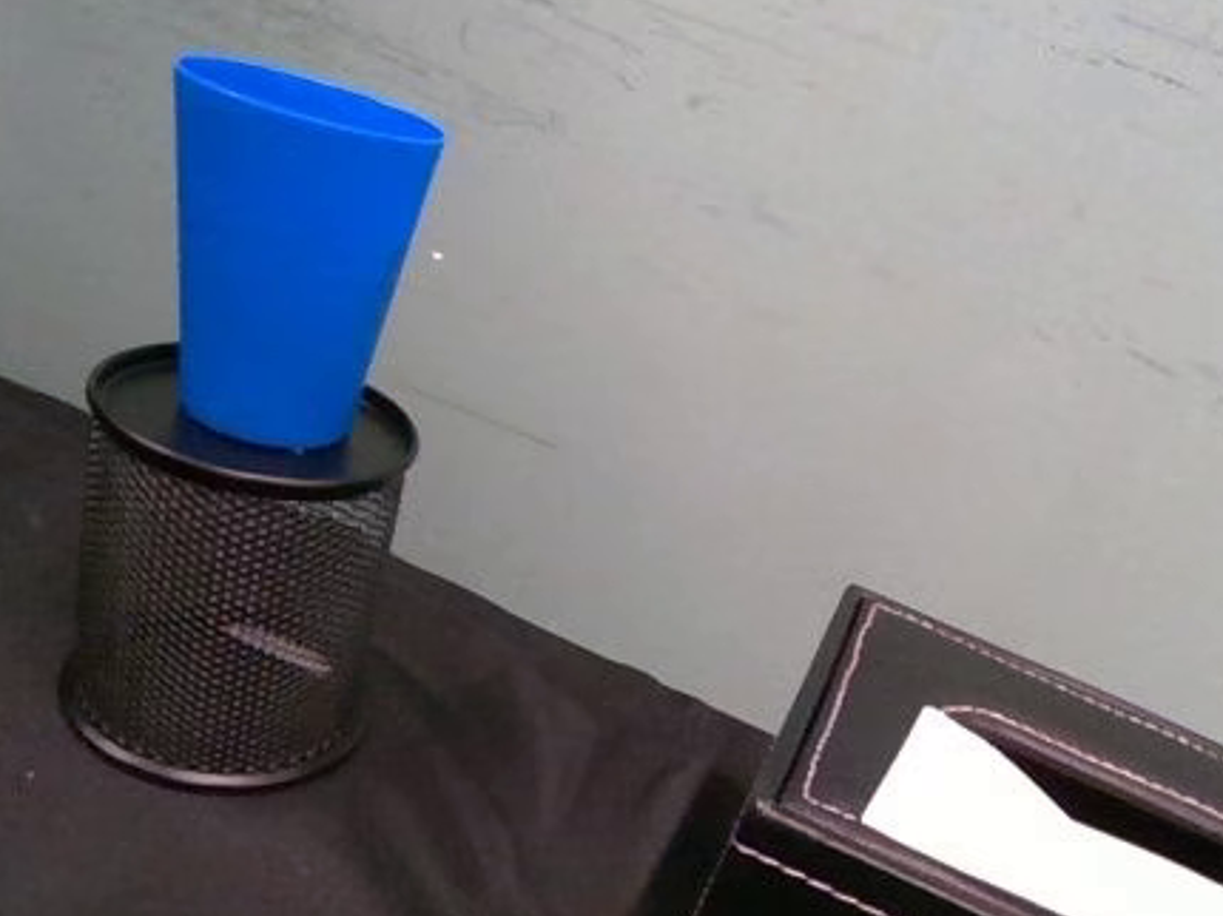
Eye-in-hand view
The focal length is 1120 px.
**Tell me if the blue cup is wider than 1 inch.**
Yep

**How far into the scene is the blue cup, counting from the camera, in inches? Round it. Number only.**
10

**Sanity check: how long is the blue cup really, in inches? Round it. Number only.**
4

